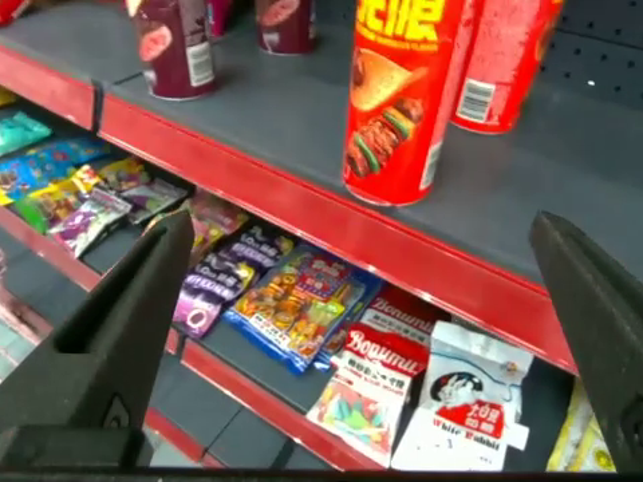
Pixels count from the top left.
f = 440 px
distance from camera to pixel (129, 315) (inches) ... 3.6
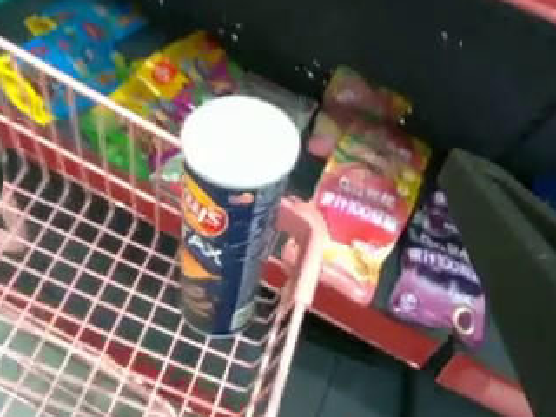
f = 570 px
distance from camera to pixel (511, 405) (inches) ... 26.5
